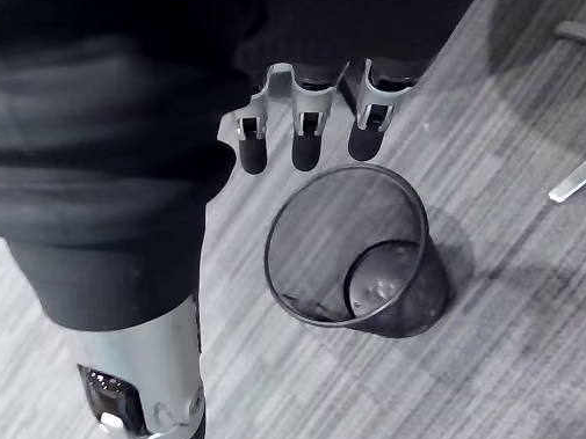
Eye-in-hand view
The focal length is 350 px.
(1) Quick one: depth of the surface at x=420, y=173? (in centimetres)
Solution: 74.8 centimetres
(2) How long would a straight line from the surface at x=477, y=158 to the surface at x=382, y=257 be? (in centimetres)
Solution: 27.3 centimetres
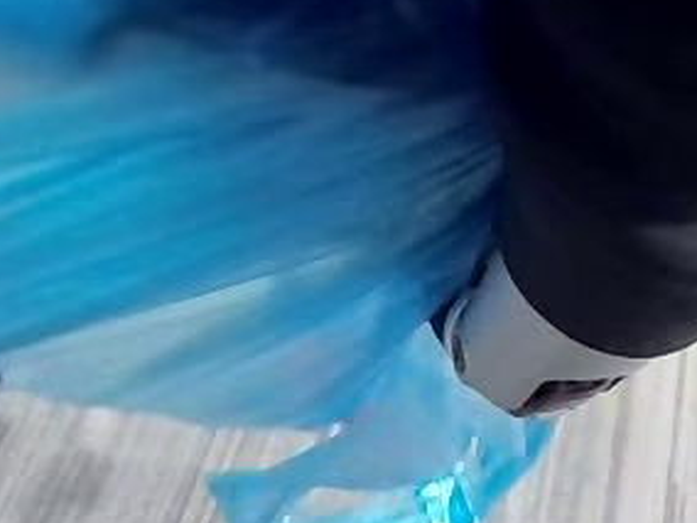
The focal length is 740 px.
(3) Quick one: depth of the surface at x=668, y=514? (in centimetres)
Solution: 89.8 centimetres
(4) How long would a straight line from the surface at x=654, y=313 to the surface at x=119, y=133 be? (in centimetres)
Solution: 6.2 centimetres
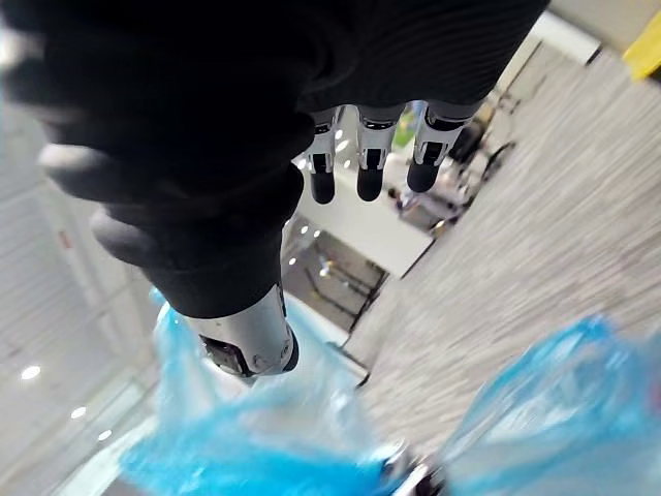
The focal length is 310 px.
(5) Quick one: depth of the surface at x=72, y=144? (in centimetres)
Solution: 5.6 centimetres
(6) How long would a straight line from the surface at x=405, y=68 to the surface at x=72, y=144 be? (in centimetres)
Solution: 8.9 centimetres
